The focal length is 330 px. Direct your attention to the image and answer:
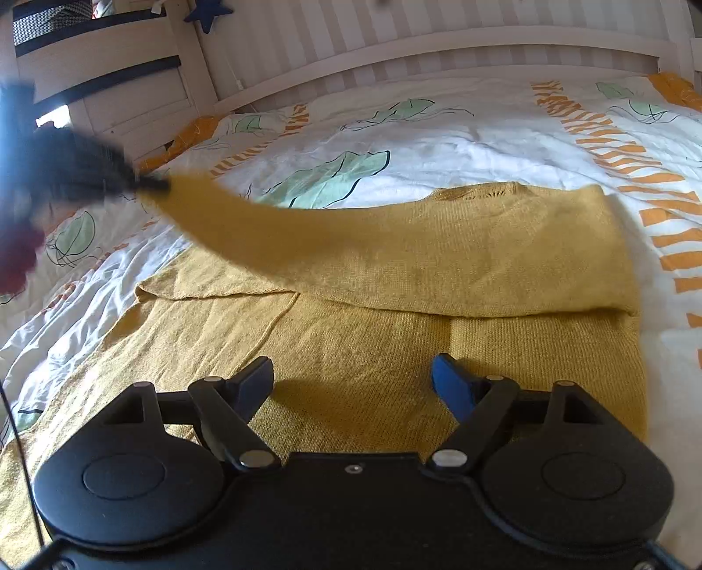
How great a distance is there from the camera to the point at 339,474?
54 mm

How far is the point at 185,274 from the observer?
30.5cm

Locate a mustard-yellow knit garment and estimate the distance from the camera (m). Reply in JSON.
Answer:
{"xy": [461, 263], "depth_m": 0.179}

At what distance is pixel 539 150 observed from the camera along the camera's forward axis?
0.332m

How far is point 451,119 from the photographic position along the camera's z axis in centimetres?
56.0

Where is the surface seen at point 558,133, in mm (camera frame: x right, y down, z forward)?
(297, -224, 373)

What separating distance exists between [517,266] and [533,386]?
73 mm

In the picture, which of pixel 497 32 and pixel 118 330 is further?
pixel 497 32

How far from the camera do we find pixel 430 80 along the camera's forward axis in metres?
0.878

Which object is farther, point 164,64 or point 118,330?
point 164,64

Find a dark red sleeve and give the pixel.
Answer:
[18,254]

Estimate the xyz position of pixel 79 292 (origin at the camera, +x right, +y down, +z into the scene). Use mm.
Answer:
(-470, 8, 412)

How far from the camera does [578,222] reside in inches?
6.74

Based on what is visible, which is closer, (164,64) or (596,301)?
(596,301)

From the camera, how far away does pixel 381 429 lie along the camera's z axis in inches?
4.76

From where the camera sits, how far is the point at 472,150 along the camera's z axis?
358mm

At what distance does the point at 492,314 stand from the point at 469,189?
158 millimetres

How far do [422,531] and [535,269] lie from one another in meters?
0.151

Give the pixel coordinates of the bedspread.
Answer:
[439, 140]

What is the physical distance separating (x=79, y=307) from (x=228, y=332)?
337 mm
